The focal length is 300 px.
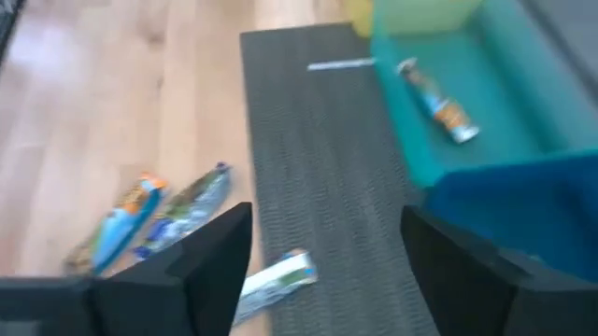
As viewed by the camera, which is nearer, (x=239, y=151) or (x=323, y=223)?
(x=323, y=223)

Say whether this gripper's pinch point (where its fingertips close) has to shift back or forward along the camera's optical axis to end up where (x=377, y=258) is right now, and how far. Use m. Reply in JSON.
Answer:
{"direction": "forward", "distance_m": 0.214}

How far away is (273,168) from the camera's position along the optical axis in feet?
1.21

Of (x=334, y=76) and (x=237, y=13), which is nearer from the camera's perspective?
(x=334, y=76)

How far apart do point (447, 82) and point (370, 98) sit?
11.4cm

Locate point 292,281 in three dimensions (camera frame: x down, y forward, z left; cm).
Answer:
(11.3, 29.7, 0.6)

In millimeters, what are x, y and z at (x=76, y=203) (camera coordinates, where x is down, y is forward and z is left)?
(42, 349, 261)

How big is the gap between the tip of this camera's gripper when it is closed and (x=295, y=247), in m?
0.23

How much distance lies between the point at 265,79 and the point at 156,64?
165 mm

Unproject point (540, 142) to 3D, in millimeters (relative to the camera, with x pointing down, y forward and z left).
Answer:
(-31, 369, -300)

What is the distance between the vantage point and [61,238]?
1.087ft

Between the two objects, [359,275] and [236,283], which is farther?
[359,275]

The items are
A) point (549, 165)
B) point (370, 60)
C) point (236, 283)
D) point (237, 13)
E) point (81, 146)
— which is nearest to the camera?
point (236, 283)

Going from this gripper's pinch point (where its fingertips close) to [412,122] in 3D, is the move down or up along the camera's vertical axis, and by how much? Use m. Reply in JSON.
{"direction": "up", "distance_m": 0.068}

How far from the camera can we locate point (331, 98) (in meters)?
0.41

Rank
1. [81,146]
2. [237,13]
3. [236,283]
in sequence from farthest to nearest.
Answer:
[237,13], [81,146], [236,283]

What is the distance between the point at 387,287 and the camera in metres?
0.31

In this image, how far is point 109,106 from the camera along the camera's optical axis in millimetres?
408

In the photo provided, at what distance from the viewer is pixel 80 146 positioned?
0.38 meters

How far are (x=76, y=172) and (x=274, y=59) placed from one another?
0.983ft

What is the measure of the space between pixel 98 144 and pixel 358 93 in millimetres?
348

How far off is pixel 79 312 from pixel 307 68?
17.10 inches

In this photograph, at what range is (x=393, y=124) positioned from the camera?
392mm

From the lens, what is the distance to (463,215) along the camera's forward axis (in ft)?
1.11

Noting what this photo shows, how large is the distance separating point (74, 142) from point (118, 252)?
170 millimetres

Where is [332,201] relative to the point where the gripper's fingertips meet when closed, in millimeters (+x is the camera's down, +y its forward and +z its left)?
(21, 241, -28)

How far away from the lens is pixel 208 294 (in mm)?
66
